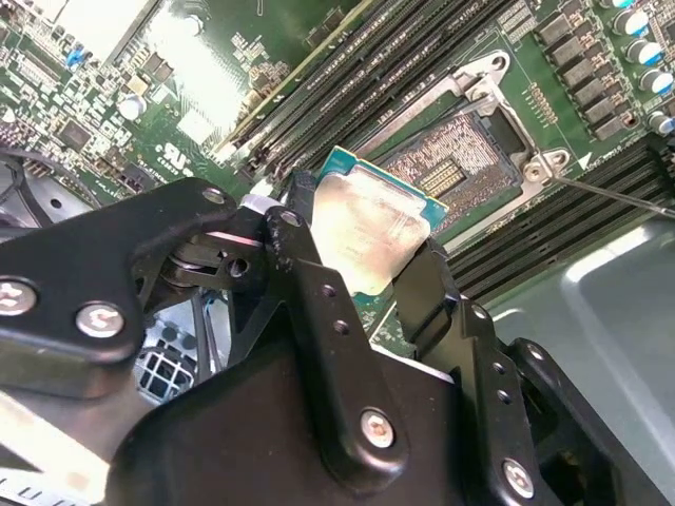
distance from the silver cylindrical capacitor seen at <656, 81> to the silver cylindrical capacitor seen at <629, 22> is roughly 1in
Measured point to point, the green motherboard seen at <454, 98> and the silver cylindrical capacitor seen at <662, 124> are 4in apart.
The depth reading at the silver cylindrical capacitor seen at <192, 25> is 6in.
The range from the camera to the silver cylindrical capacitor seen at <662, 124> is 7in.
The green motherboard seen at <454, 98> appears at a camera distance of 7in.
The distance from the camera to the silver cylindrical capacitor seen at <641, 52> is 6in.
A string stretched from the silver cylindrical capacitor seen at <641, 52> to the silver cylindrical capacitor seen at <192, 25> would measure 7in.
